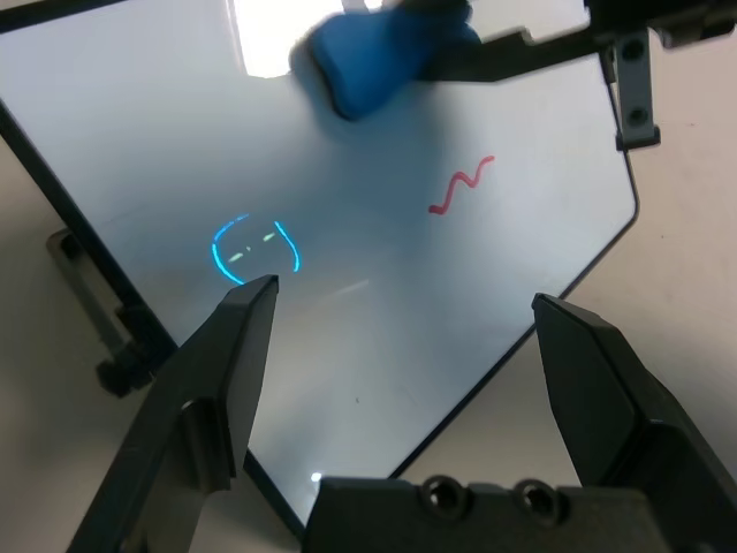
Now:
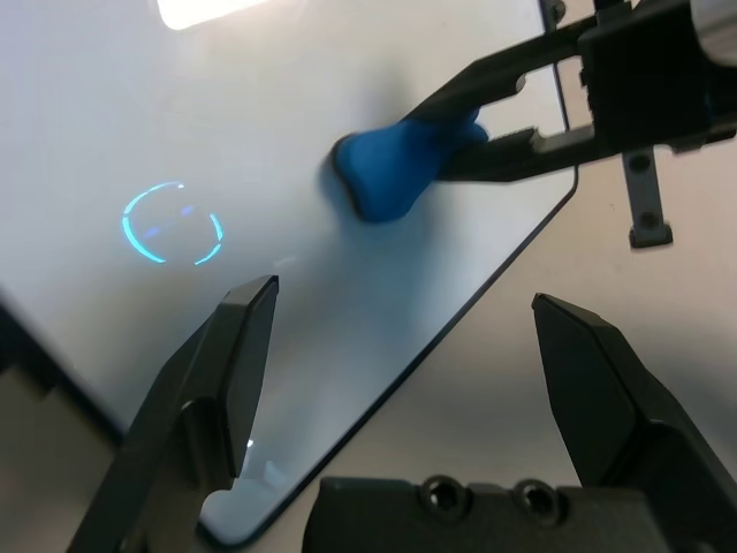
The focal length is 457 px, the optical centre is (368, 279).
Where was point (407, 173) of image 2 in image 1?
moved
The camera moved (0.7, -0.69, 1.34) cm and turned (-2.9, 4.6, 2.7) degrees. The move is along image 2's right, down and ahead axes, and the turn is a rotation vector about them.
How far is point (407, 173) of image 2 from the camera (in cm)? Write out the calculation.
Match in image 1: it moved, so can't triangulate
Depth ≈ 19.8 cm
